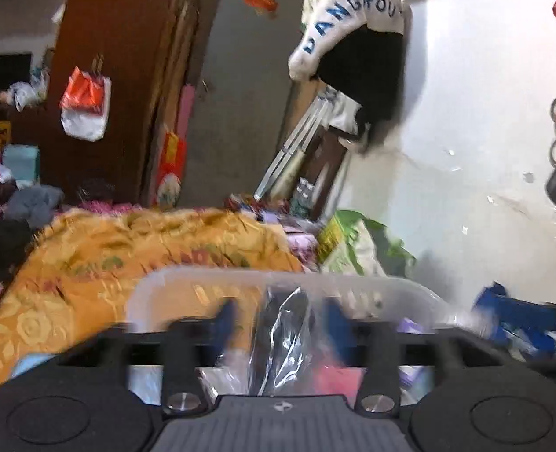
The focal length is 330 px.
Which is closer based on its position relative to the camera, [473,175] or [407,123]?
[473,175]

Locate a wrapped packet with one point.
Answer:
(284, 336)

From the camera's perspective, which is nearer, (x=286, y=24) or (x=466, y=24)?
(x=466, y=24)

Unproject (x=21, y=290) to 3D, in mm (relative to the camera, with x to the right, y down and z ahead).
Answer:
(-688, 169, 668)

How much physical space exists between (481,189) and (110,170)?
2.202 meters

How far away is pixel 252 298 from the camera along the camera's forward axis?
28.5 cm

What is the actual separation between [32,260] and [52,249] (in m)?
0.078

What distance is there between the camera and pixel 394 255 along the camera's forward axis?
838mm

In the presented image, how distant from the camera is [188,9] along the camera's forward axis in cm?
211.3

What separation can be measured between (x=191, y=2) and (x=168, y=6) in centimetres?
46.0

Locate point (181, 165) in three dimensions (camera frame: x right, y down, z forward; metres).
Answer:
(-0.750, -0.472, 2.451)

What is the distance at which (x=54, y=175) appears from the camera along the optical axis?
195.1cm

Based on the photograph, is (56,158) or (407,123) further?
(56,158)

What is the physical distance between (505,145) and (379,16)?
77.3cm

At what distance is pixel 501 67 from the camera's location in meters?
0.731

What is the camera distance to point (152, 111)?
7.172 feet

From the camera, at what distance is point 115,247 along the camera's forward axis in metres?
0.947

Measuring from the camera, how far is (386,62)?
1165mm
